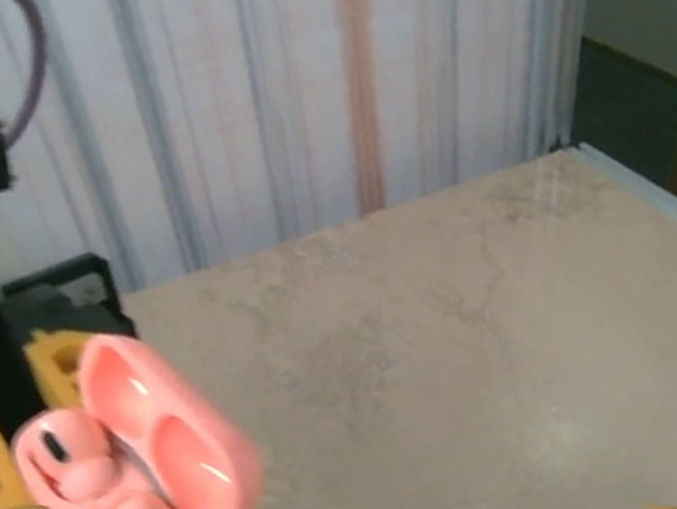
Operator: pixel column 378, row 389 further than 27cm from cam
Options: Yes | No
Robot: Yes
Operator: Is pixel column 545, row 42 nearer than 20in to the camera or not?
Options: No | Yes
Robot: No
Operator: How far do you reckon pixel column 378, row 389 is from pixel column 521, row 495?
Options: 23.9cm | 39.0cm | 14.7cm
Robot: 14.7cm
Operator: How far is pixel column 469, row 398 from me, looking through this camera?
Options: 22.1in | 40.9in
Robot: 22.1in
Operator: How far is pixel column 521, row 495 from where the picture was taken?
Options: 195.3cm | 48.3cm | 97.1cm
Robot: 48.3cm
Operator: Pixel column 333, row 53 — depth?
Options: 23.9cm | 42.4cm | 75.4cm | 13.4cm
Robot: 75.4cm
